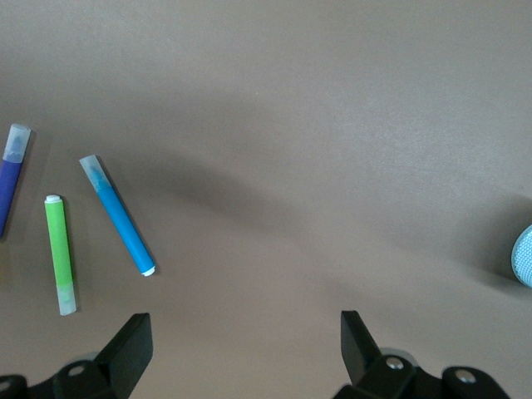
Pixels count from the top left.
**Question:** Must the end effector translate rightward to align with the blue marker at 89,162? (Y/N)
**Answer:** N.

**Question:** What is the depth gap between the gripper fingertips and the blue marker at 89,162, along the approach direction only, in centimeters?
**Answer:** 15.4

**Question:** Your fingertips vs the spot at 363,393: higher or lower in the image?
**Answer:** Higher.

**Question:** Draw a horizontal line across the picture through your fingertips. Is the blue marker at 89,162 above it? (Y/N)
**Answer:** Y.

